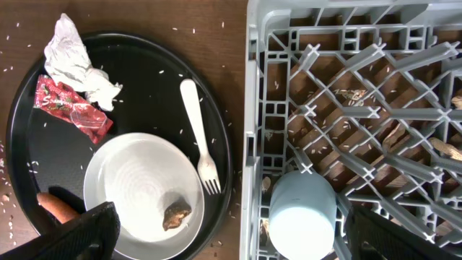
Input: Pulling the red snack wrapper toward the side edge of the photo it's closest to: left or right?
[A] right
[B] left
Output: B
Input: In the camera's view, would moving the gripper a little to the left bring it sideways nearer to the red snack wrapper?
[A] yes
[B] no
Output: A
